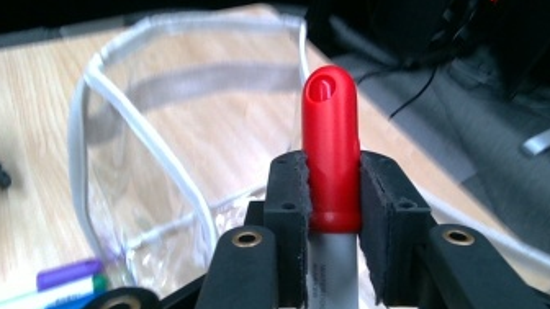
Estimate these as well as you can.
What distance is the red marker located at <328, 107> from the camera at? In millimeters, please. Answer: 105 millimeters
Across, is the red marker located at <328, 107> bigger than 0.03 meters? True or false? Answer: False
